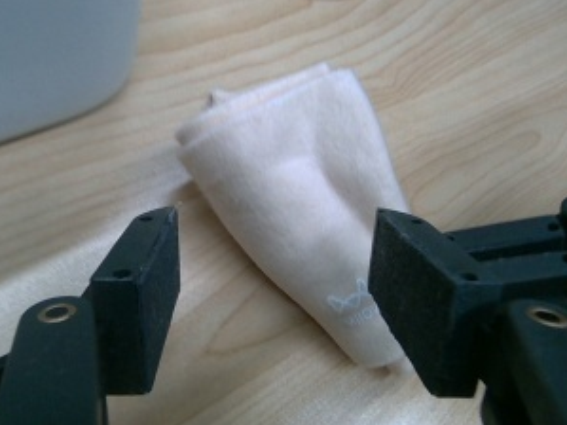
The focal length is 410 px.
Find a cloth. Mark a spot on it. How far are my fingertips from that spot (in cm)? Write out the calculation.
Where the fingertips would meet: at (272, 244), depth ≈ 11.4 cm
Cloth: at (283, 154), depth ≈ 11.4 cm
Forward = object depth - fingertip depth = 11.4 - 11.4 = 0.0 cm
Right of the fingertips ≈ 0.3 cm
Down from the fingertips ≈ -2.5 cm
Straight-line distance = sqrt(forward^2 + right^2 + down^2) = sqrt(0.0^2 + 0.3^2 + (-2.5)^2) = 2.5 cm
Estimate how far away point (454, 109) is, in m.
0.201
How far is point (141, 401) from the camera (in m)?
0.106
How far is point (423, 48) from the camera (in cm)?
22.1
